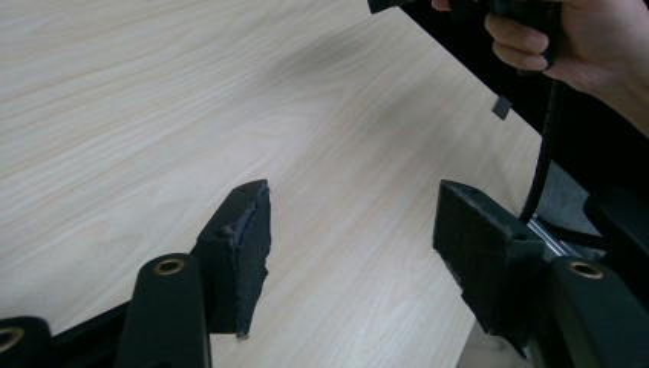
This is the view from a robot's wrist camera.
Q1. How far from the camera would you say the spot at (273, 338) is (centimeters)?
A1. approx. 22.3 cm

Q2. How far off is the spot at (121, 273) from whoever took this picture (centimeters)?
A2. approx. 20.8 cm

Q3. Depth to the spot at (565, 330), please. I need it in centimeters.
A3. approx. 5.6 cm

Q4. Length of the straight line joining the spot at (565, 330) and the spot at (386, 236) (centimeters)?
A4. approx. 23.6 cm

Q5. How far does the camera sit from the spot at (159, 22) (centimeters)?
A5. approx. 30.9 cm

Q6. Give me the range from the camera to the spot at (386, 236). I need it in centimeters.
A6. approx. 29.2 cm

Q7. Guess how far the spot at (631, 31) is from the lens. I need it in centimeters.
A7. approx. 21.8 cm

